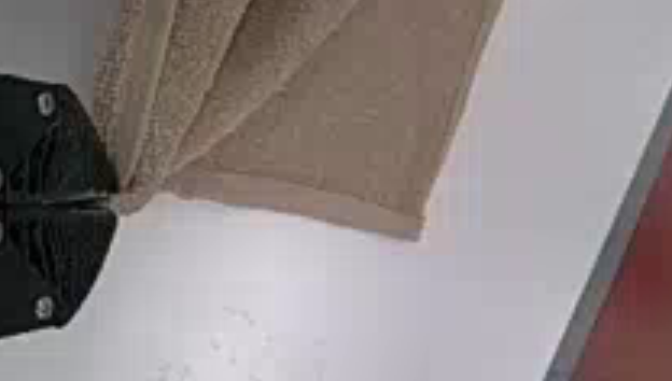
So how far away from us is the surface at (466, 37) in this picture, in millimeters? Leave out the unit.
373
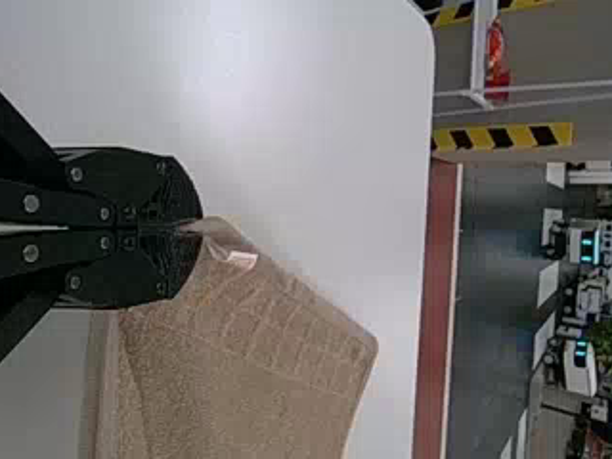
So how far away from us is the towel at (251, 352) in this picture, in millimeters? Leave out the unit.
306
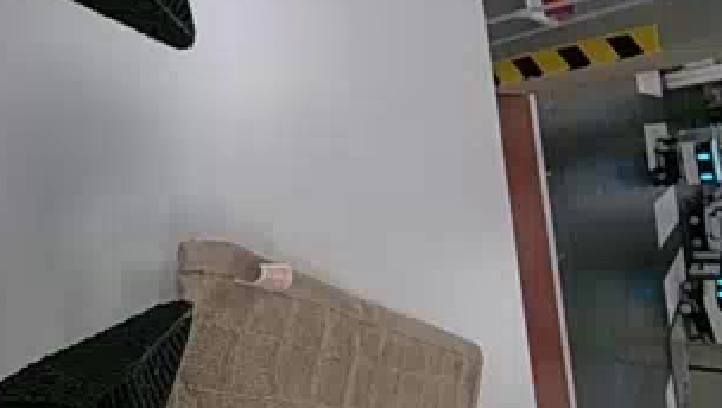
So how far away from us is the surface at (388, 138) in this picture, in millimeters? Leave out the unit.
395
